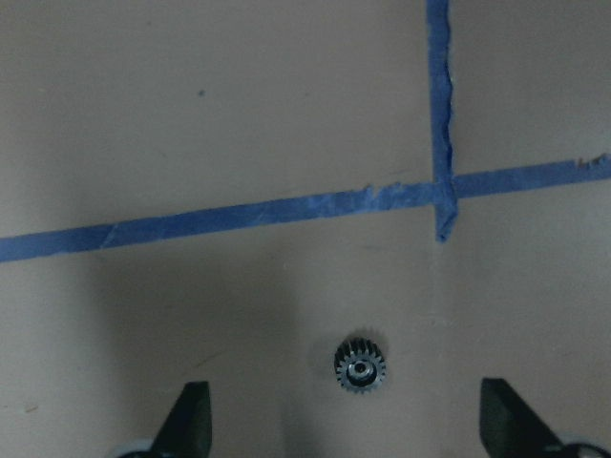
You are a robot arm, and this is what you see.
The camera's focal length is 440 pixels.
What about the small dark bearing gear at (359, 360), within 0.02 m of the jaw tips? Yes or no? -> No.
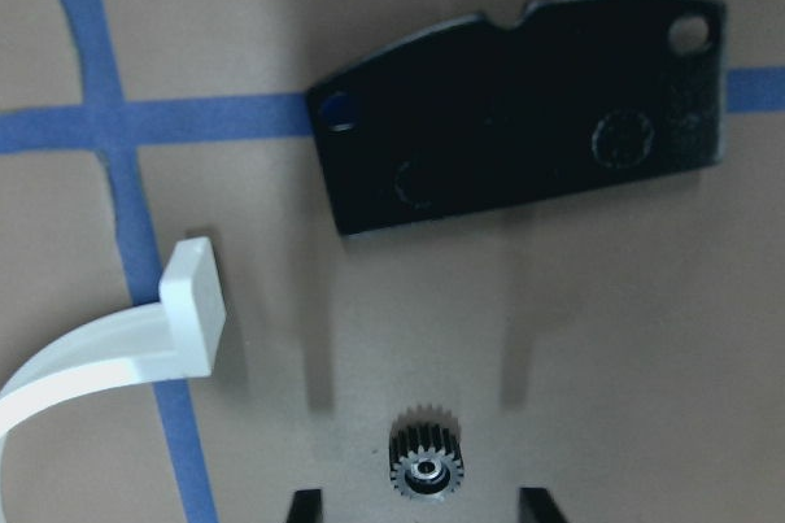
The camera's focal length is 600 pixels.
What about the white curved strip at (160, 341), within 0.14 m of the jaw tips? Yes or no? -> Yes.
